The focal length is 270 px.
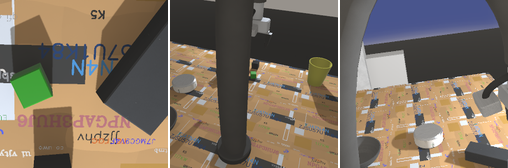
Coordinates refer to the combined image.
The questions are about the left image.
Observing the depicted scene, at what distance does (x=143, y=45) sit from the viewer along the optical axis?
19.2cm

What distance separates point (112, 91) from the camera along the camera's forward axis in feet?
0.618

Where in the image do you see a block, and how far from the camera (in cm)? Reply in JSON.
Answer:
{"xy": [31, 85], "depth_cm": 18.7}

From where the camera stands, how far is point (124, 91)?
189 millimetres

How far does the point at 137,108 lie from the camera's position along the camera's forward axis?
193 mm

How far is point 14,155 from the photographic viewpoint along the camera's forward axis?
0.728ft

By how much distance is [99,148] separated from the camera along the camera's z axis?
231 millimetres
